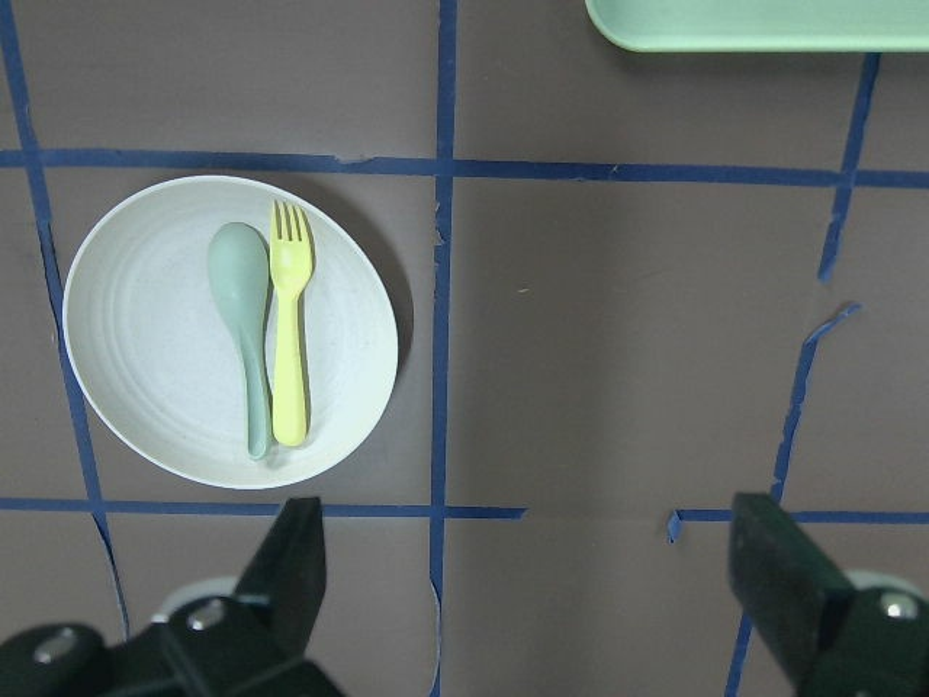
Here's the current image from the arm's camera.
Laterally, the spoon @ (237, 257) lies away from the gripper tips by 159 millimeters left.
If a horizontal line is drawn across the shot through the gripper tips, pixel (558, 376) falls above it.
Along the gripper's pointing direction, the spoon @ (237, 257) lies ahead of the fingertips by 254 millimeters.
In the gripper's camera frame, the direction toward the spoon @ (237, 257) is up.
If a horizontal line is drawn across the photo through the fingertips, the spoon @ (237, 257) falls above it.
